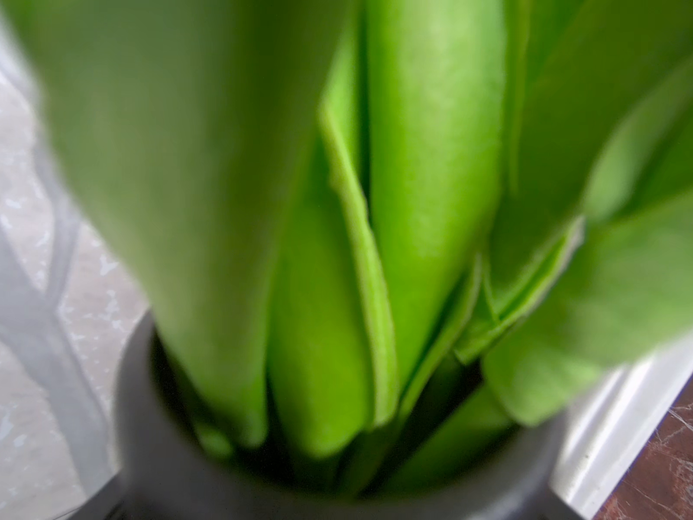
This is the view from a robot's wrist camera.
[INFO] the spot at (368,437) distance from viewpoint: 0.063 metres.
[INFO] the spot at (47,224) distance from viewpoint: 0.147 metres.
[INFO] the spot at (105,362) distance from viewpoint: 0.187 metres.
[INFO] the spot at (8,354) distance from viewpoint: 0.155 metres.
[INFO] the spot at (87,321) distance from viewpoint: 0.173 metres.
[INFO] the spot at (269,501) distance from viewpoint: 0.045 metres.
